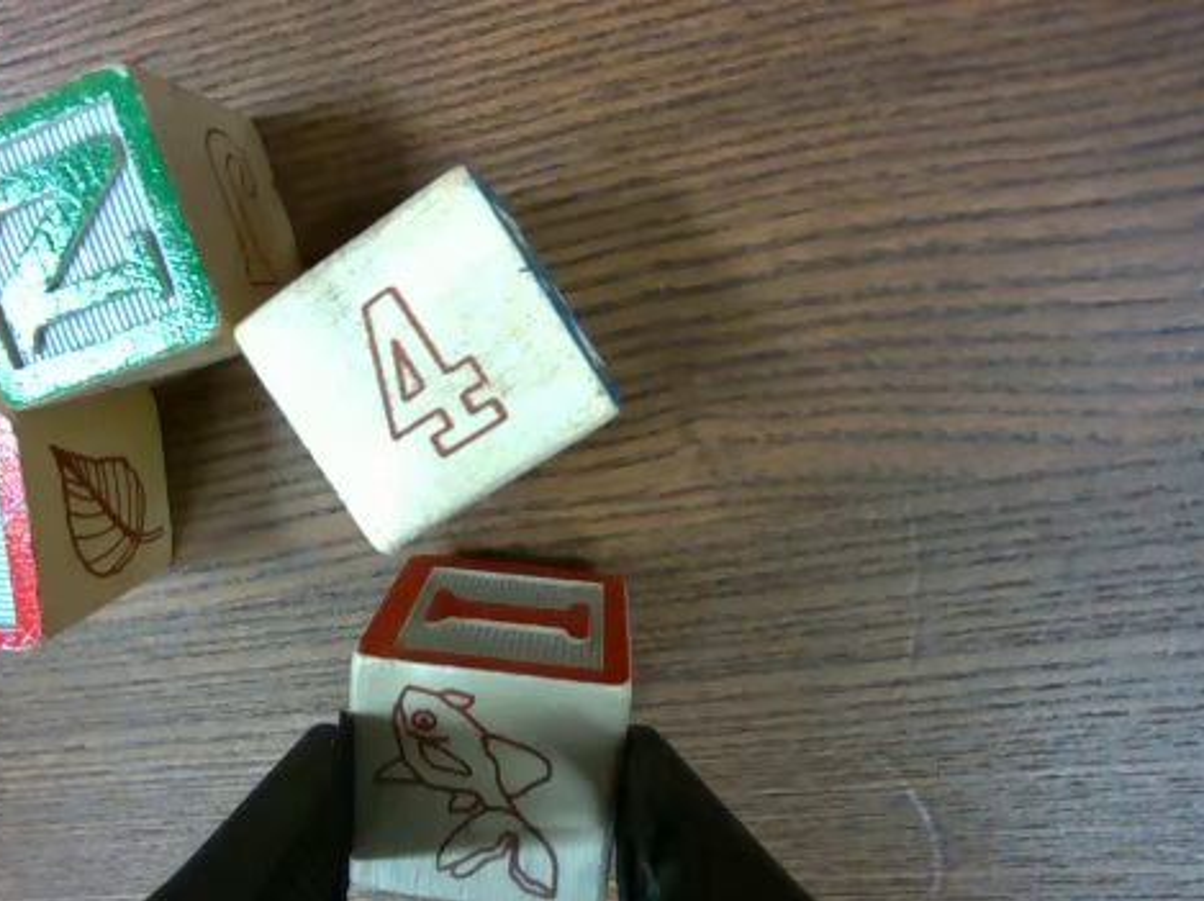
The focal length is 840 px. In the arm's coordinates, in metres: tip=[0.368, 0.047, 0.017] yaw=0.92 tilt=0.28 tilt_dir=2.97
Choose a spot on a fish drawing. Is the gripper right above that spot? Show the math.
Fish drawing: at (458, 758)
Going straight down, the gripper lands at: (486, 765)
Offset right in the image ≈ -0.003 m
Offset up in the image ≈ 0.004 m
Image right, in the arm's axes = (cos(yaw), sin(yaw)) = (cos(0.92), sin(0.92)) = (0.606, 0.796)
Image up, in the arm's axes = (-sin(yaw), cos(yaw)) = (-0.796, 0.606)
Move = offset right × image right + offset up × image up = -0.003 × (0.606, 0.796) + 0.004 × (-0.796, 0.606) = (-0.005, 0.000) m
Goal = tip + move = (0.368, 0.047) + (-0.005, 0.000) = (0.363, 0.047) m
Distance to move = √((-0.005)² + 0.000²) = 0.005 m
Lined up (within 0.02 m)? 0.005 < 0.02, so yes
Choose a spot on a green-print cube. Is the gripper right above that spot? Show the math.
Green-print cube: at (98, 201)
Going straight down, the gripper lands at: (486, 765)
Offset right in the image ≈ -0.042 m
Offset up in the image ≈ 0.062 m
Image right, in the arm's axes = (cos(yaw), sin(yaw)) = (cos(0.92), sin(0.92)) = (0.606, 0.796)
Image up, in the arm's axes = (-sin(yaw), cos(yaw)) = (-0.796, 0.606)
Move = offset right × image right + offset up × image up = -0.042 × (0.606, 0.796) + 0.062 × (-0.796, 0.606) = (-0.075, 0.004) m
Goal = tip + move = (0.368, 0.047) + (-0.075, 0.004) = (0.293, 0.051) m
Distance to move = √((-0.075)² + 0.004²) = 0.075 m
Lined up (within 0.02 m)? 0.075 ≥ 0.02, so no
